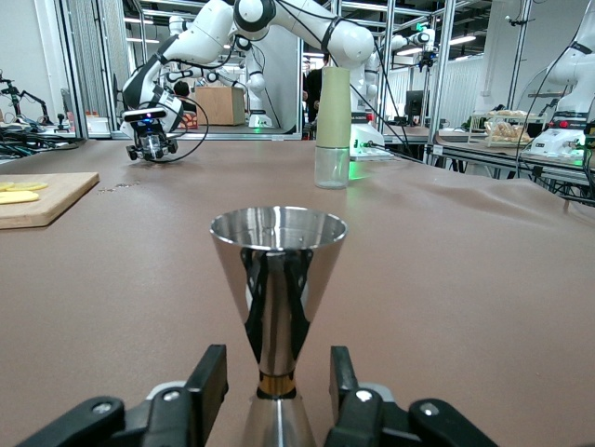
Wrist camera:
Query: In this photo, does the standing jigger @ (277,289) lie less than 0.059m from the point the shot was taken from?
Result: No
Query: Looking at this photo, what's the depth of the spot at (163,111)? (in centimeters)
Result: 97cm
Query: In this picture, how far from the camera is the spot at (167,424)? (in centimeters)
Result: 10cm
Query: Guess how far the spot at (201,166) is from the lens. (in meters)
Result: 0.99m
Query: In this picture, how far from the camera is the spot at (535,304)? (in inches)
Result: 12in
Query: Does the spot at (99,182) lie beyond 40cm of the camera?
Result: Yes
